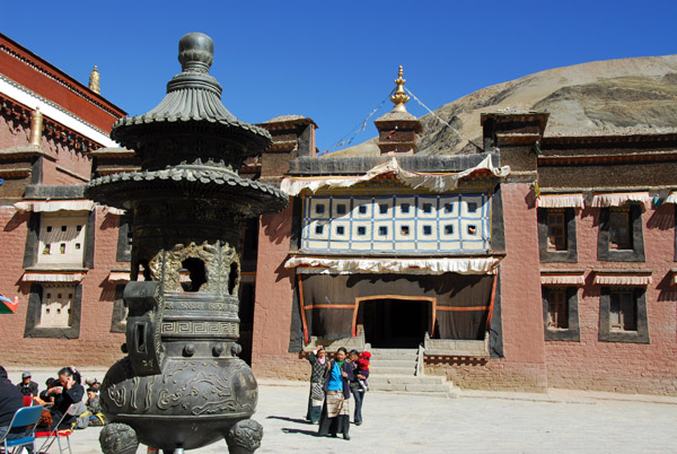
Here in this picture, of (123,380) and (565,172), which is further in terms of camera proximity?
(565,172)

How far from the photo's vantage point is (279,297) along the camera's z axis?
2012 cm

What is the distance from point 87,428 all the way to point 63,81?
77.1 feet

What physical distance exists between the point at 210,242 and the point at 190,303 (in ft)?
2.44

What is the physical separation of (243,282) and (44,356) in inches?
281

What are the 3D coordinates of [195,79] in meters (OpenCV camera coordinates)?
(-1.67, -1.73, 7.75)

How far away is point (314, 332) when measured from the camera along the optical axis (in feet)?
65.0

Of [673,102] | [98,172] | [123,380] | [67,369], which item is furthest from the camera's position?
[673,102]

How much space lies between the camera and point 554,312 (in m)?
20.1

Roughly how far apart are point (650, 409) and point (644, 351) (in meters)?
2.90

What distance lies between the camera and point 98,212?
893 inches

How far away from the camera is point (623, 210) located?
65.6ft

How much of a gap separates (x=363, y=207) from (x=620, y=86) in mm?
59916

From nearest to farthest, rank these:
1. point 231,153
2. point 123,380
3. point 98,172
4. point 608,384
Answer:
point 123,380 → point 231,153 → point 608,384 → point 98,172

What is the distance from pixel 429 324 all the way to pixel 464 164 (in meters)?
4.91

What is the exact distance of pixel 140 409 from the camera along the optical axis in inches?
246

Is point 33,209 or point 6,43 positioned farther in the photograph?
point 6,43

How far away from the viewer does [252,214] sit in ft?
26.5

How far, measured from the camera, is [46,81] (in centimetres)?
2966

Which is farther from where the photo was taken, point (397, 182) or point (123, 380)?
point (397, 182)

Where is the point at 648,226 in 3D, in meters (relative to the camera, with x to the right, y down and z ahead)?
(9.22, -0.02, 19.66)

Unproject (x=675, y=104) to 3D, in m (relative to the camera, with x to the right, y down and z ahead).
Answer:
(31.26, -11.36, 61.31)

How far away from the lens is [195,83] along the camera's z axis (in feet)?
25.4
